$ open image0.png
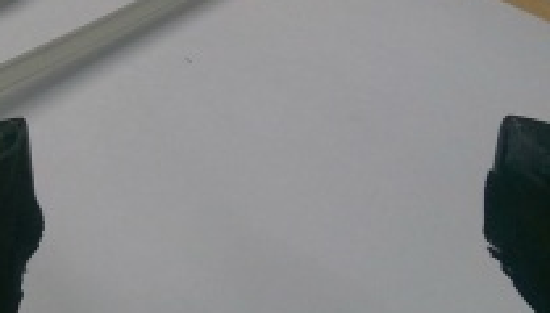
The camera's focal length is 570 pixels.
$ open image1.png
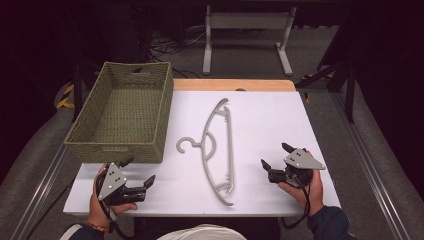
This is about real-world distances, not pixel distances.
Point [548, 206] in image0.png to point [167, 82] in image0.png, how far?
Approximately 18.0 cm.
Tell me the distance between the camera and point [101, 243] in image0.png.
The camera is 17.7 cm from point [101, 243] in image0.png.
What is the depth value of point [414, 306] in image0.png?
Estimated at 19.9 cm.
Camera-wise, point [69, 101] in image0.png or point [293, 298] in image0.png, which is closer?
That would be point [293, 298] in image0.png.
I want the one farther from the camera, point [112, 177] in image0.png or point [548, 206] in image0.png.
Point [112, 177] in image0.png is the farther one.
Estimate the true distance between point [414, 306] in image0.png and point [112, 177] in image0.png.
Around 11.0 cm, point to point.
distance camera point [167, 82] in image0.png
Maybe 23.9 cm.
